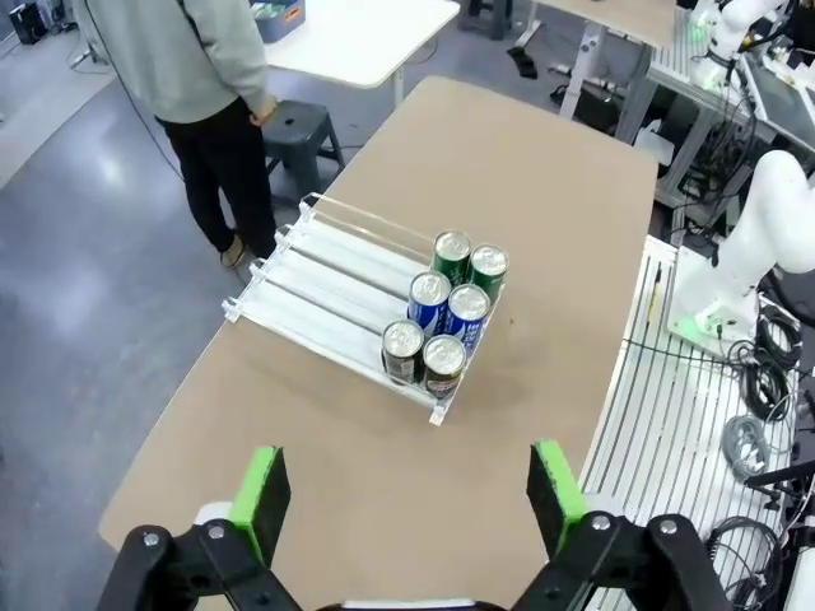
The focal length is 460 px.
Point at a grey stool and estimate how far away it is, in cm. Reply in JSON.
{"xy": [298, 127], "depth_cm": 162.0}
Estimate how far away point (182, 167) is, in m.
1.306
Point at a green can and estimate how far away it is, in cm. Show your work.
Pixel: (451, 248)
Edges: (433, 256), (468, 261)
Size in pixels = √((468 − 433)² + (261 − 256)²) = 35 px
True size ≈ 4.8 cm
Distance = focal length × true size / size in pixels = 460 × 4.8 / 35 = 63.1 cm
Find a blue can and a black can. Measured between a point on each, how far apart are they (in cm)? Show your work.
Blue can: at (431, 285), depth ≈ 58.1 cm
Black can: at (403, 336), depth ≈ 56.5 cm
Offset in the image plane ≈ 7.3 cm
Depth offset = 58.1 − 56.5 = 1.6 cm
Total distance = √(offset in the image plane² + depth offset²) = √(7.3² + 1.6²) = 7.5 cm
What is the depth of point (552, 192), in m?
0.855
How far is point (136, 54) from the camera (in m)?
0.802
